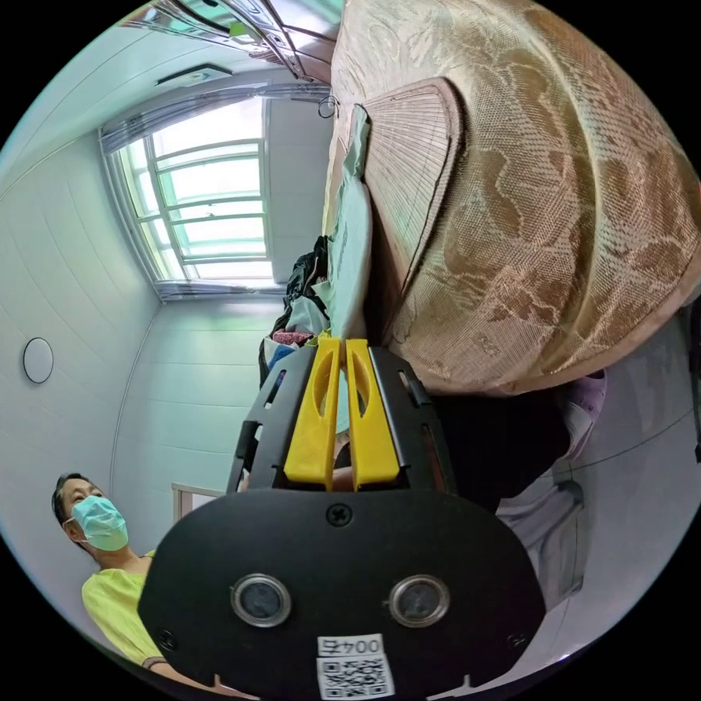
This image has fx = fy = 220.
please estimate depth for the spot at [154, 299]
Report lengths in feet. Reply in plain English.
Its depth is about 12.1 ft.
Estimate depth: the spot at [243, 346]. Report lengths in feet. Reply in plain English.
Estimated at 12.5 ft.
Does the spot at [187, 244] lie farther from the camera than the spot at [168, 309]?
nope
